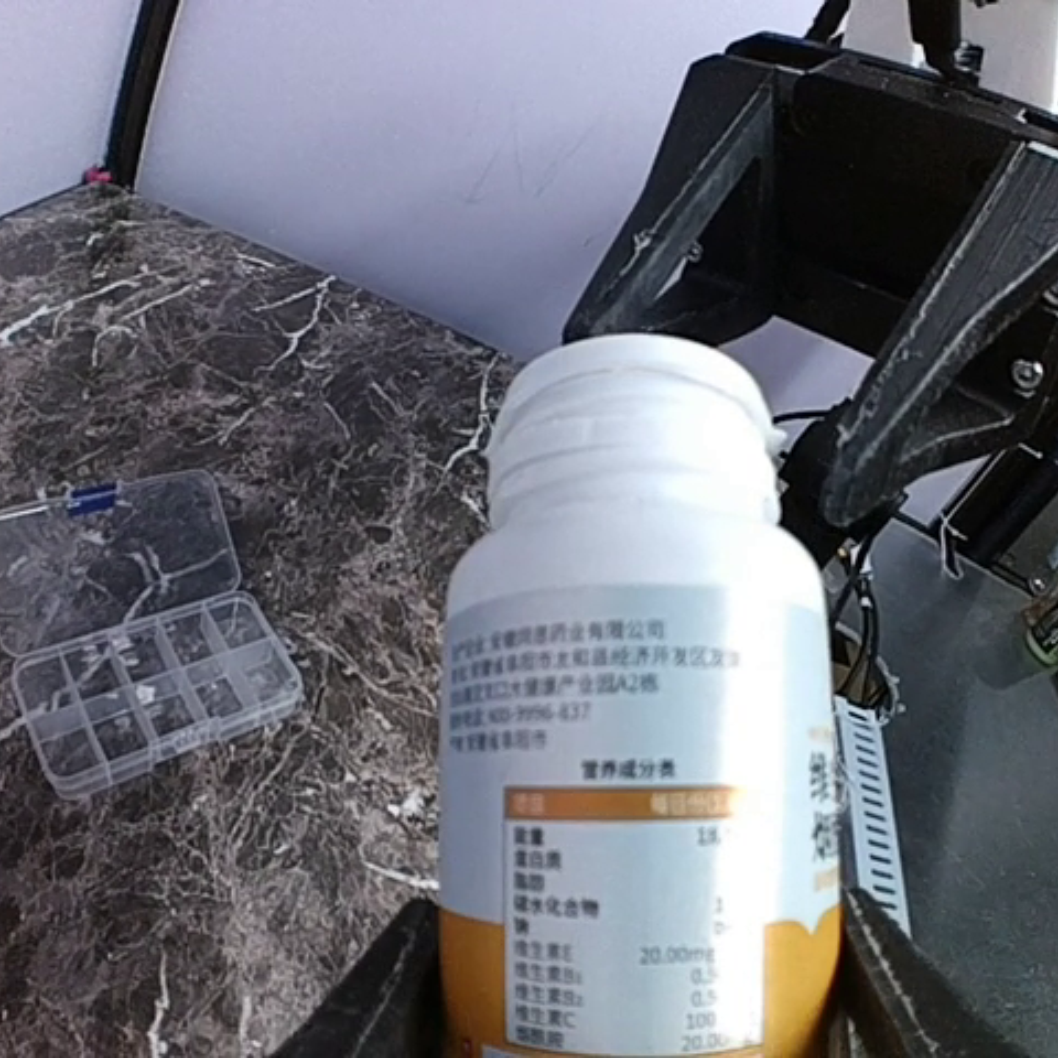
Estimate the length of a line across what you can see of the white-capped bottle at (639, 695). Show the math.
Physical size ≈ 4.4 cm
Edges: (444, 695), (829, 695)
Size in the image = 829 - 444 = 385 px
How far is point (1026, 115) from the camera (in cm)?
13.0
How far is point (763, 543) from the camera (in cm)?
8.4
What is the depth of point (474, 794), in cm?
7.5
